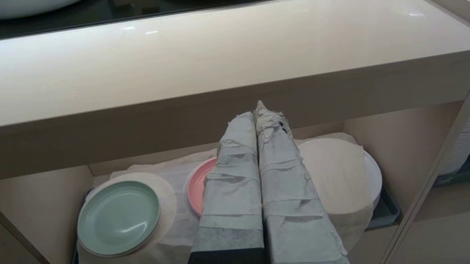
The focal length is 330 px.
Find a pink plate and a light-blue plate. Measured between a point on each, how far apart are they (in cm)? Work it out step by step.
Pink plate: pixel (196, 179), depth ~ 82.0 cm
Light-blue plate: pixel (119, 213), depth ~ 77.3 cm
Offset across the image ~ 19.6 cm
Depth offset = 82.0 - 77.3 = 4.7 cm
Total distance = sqrt(offset across the image**2 + depth offset**2) = sqrt(19.6**2 + 4.7**2) = 20.2 cm
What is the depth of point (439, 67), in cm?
46.1
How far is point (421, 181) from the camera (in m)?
0.69
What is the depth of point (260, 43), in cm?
49.5
